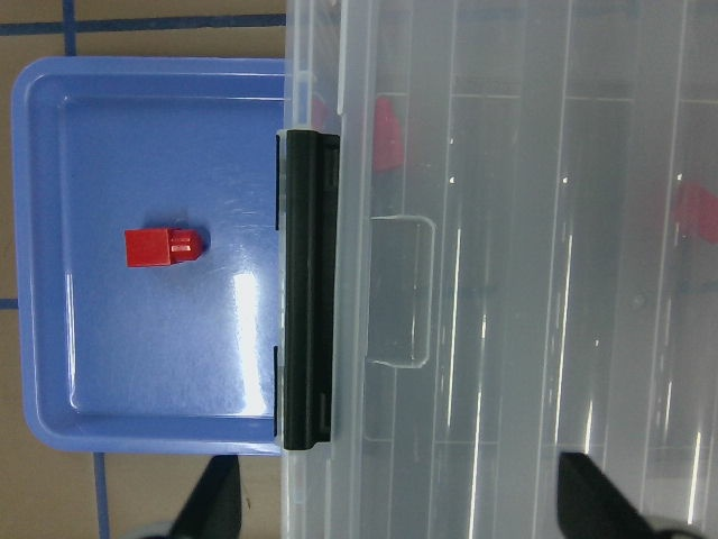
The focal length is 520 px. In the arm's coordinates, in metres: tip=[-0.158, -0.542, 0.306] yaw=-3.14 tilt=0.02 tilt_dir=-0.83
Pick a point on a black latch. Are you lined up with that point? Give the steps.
Black latch: at (312, 152)
Going straight down, the gripper lands at: (381, 306)
Offset right in the picture ~ -0.041 m
Offset up in the picture ~ 0.112 m
Picture right, in the arm's axes = (cos(yaw), sin(yaw)) = (cos(-3.14), sin(-3.14)) = (-1.000, -0.002)
Picture up, in the arm's axes = (-sin(yaw), cos(yaw)) = (0.002, -1.000)
Move = offset right * picture right + offset up * picture up = -0.041 * (-1.000, -0.002) + 0.112 * (0.002, -1.000) = (0.041, -0.112) m
Target = tip + move = (-0.158, -0.542) + (0.041, -0.112) = (-0.117, -0.654) m
Length of the move = sqrt(0.041**2 + (-0.112)**2) = 0.119 m
Lined up (within 0.02 m)? 0.119 >= 0.02, so no
